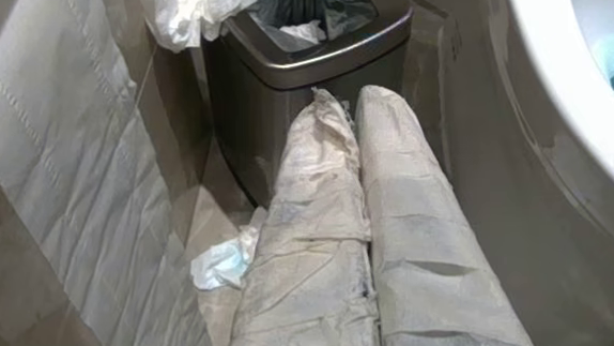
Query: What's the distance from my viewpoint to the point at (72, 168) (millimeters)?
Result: 276 millimeters.
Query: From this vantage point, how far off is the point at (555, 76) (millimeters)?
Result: 475 millimeters.
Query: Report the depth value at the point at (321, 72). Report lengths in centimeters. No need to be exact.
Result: 66 centimeters.
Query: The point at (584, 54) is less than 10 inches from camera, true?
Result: No.
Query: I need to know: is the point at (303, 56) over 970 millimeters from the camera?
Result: No.
